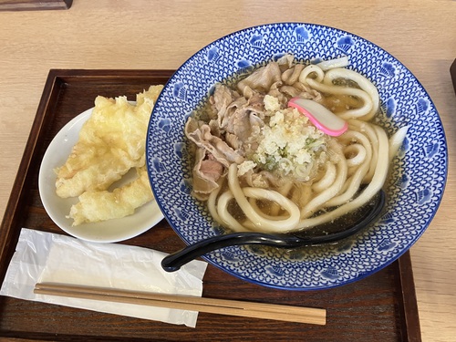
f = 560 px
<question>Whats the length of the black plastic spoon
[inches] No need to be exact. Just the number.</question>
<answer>6</answer>
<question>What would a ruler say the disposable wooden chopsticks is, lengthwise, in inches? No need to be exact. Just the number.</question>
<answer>8</answer>
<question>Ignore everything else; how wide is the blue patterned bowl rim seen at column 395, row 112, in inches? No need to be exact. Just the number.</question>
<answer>8</answer>
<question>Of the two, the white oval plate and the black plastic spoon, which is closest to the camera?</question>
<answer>black plastic spoon</answer>
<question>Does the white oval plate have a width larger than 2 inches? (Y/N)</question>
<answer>Y</answer>
